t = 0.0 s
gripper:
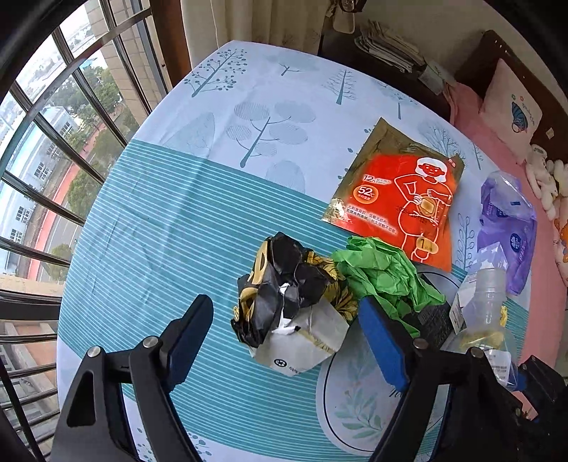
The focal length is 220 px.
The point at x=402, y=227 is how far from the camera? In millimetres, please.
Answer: 154 mm
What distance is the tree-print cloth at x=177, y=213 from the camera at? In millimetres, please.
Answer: 162 mm
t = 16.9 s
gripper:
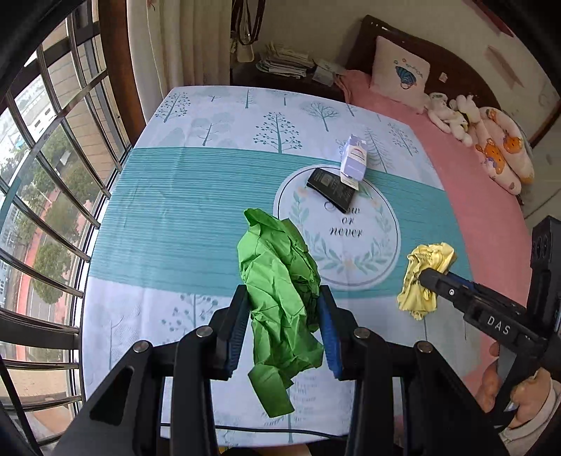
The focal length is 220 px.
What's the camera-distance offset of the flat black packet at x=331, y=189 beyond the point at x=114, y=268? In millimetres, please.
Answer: 87 mm
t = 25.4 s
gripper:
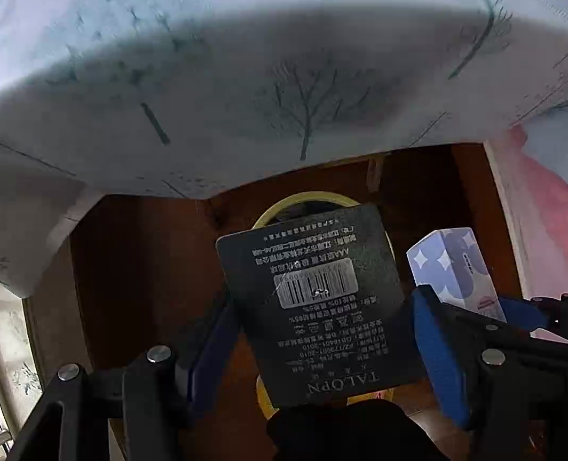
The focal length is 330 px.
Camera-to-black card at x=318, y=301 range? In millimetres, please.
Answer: 104 mm
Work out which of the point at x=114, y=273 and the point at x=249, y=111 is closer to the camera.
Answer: The point at x=249, y=111
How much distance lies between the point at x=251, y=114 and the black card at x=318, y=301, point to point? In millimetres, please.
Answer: 105 mm
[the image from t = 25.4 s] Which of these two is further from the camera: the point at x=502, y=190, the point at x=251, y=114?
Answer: The point at x=502, y=190
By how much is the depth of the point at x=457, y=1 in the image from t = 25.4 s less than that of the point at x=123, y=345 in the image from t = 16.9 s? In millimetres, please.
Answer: 73 mm
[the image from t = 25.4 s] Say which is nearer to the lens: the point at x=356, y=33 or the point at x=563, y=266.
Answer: The point at x=356, y=33
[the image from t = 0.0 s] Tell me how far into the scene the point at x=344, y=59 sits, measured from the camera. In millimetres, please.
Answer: 616 mm
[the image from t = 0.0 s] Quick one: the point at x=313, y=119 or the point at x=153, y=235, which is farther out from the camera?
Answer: The point at x=313, y=119
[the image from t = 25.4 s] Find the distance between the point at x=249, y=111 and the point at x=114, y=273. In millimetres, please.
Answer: 718 mm
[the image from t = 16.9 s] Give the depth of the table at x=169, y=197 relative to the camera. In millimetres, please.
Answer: 269 mm
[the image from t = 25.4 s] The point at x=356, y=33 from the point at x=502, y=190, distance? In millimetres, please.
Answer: 533 mm
